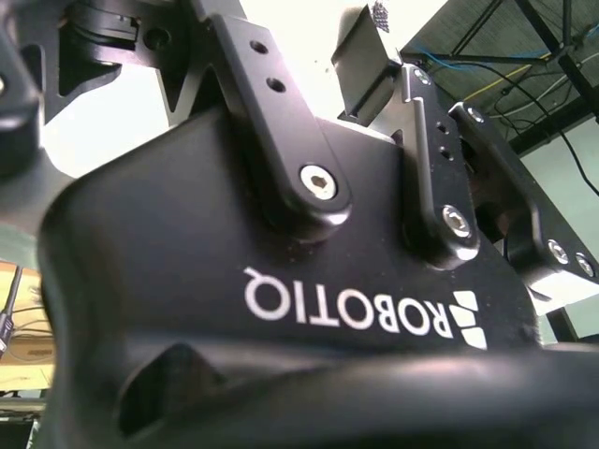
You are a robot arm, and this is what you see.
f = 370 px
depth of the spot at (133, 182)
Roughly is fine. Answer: 66 millimeters
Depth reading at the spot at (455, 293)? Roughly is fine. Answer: 86 millimeters
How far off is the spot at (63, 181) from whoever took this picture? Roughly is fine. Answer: 79 millimeters
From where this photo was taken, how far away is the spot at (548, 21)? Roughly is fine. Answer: 1064 millimeters
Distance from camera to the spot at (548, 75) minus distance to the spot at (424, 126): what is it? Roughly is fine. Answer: 1201 millimeters
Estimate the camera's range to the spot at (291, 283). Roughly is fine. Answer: 68 millimeters
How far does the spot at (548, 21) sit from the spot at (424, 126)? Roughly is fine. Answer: 1305 millimeters
